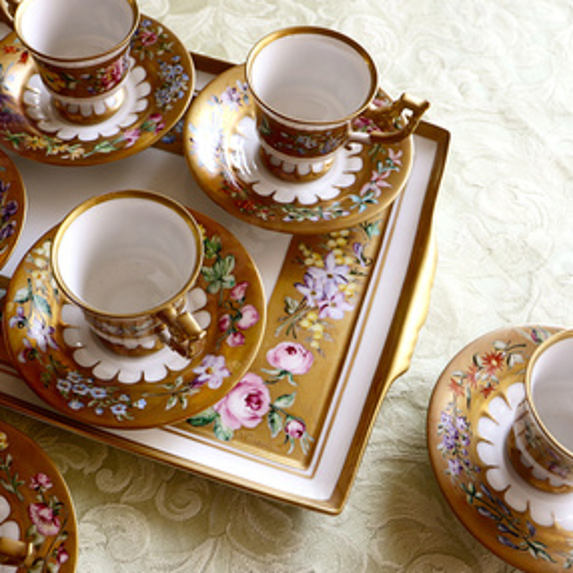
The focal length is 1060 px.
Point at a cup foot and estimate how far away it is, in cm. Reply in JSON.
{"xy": [89, 109], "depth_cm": 52.6}
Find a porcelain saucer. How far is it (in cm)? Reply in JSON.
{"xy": [131, 377], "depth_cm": 46.0}
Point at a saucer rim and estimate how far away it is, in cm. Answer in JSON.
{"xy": [489, 525], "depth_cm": 44.0}
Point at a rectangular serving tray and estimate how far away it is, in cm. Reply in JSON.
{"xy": [271, 255], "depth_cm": 50.9}
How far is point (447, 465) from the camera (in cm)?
45.3
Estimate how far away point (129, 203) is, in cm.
46.0
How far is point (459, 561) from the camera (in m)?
0.454
